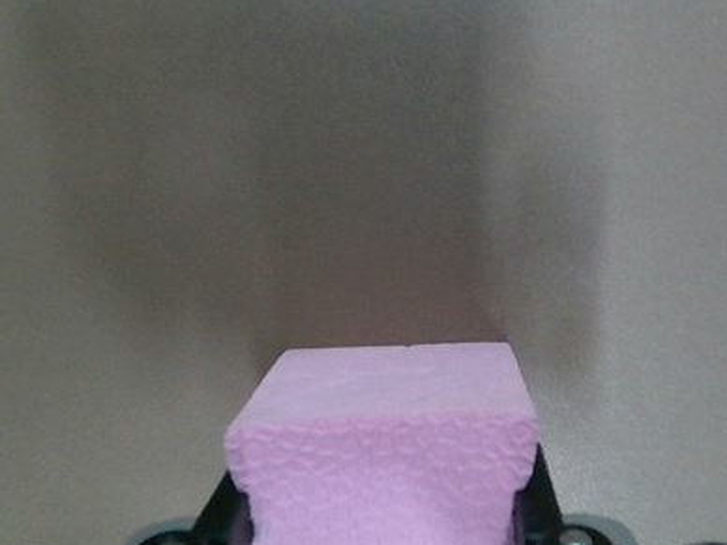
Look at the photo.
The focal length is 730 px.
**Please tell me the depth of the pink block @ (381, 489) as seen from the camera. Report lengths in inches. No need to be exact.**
5 in.

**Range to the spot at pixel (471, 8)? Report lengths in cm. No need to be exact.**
18 cm.

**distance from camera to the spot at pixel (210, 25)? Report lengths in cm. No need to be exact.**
19 cm.

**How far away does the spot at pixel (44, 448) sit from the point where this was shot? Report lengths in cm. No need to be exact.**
21 cm.

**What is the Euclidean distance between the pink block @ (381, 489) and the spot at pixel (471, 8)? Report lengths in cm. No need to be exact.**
12 cm.

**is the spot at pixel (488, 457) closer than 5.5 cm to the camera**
No.

